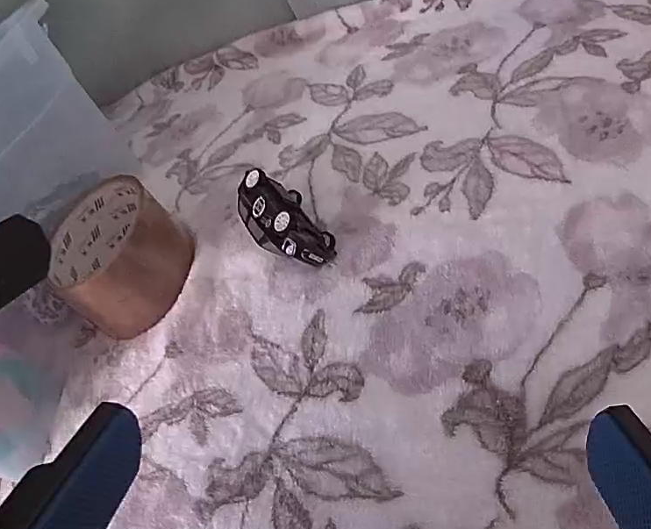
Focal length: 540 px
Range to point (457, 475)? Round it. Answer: The depth is 18 centimetres.
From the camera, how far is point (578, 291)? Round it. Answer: 20 centimetres or so.
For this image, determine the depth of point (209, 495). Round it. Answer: 22 centimetres from the camera.
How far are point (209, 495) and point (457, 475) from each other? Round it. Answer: Somewhere around 11 centimetres.
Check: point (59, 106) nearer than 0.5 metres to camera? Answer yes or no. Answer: yes
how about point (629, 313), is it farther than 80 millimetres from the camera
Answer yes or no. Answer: yes
